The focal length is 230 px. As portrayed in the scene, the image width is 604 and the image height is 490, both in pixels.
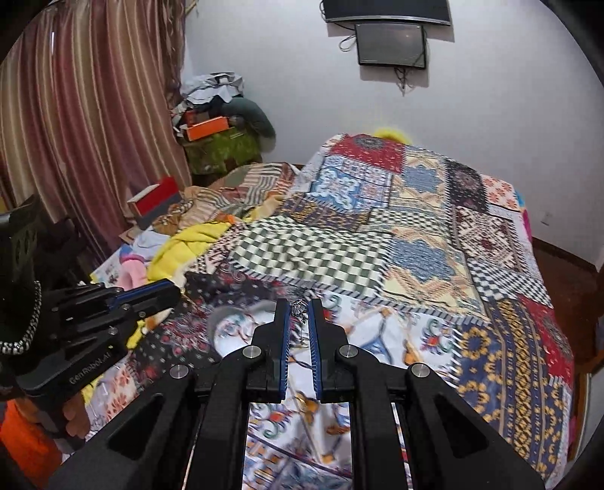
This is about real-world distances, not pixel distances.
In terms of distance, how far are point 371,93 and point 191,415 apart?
1540mm

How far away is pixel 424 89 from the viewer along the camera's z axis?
938 millimetres

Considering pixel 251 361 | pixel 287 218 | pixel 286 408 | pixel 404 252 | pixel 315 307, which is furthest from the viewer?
pixel 287 218

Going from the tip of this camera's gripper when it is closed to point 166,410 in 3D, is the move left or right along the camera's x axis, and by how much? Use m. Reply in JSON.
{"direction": "left", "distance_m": 0.037}

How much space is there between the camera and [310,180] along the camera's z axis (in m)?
0.634

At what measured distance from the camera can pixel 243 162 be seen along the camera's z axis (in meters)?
1.622

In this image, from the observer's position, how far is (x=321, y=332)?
0.090 metres

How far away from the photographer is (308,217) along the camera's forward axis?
21.18 inches

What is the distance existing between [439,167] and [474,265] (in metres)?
0.381

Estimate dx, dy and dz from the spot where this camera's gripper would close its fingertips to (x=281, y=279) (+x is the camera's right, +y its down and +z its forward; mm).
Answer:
(-20, 7, 207)

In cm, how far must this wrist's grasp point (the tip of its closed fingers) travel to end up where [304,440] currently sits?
16.0

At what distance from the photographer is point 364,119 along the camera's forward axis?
4.139 ft

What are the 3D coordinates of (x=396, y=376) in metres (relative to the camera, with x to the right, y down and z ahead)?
(0.035, 0.044, 0.066)

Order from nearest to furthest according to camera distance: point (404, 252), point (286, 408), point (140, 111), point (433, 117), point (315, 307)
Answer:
point (315, 307) → point (286, 408) → point (404, 252) → point (433, 117) → point (140, 111)

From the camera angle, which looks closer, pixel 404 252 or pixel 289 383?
pixel 289 383

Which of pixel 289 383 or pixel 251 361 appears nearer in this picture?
pixel 251 361

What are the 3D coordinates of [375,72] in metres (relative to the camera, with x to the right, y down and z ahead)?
(0.476, -1.035, 1.017)

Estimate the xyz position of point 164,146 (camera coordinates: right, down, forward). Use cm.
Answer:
(-100.0, -79.4, 147.3)

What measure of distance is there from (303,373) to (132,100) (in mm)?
1977

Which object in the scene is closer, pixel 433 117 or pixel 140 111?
pixel 433 117

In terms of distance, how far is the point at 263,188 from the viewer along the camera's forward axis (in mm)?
1035

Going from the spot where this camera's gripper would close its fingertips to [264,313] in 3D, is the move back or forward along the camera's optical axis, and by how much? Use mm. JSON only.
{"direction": "forward", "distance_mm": 149}

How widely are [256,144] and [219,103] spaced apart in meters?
0.486

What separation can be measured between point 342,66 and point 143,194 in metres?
1.362

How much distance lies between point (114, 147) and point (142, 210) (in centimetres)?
77.8

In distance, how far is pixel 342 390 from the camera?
0.064 metres

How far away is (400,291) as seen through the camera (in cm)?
27.8
